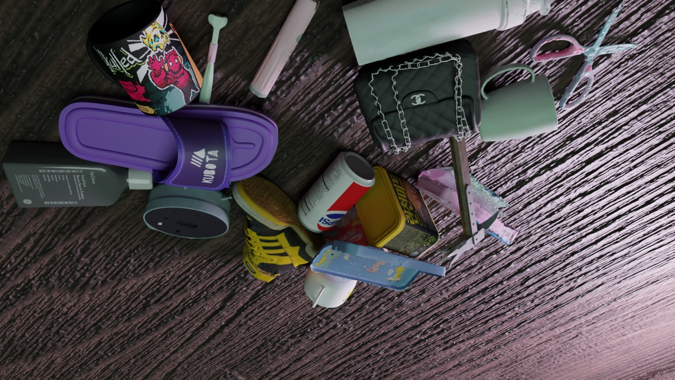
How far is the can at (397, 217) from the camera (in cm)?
78.8
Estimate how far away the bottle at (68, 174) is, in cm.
66.4
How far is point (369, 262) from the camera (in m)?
0.774
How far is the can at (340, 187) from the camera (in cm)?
76.7
